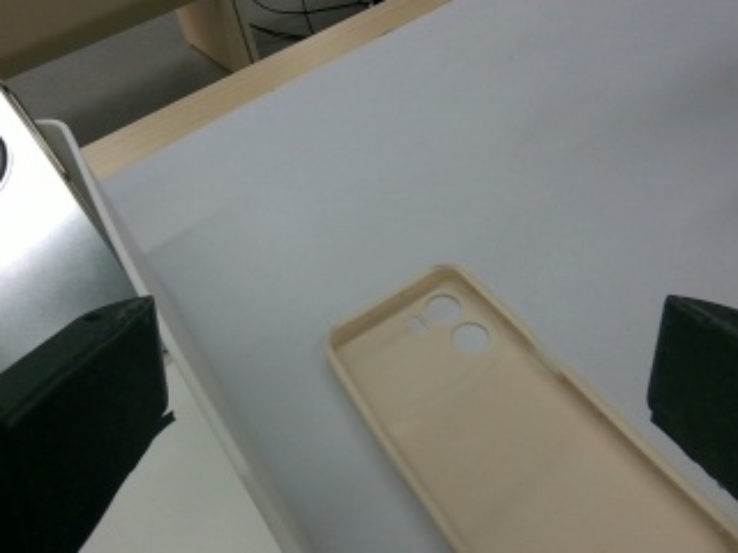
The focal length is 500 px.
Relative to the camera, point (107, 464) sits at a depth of 7cm.
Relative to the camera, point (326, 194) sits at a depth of 32cm.
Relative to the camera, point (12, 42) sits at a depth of 129cm.
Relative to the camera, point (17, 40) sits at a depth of 129cm.
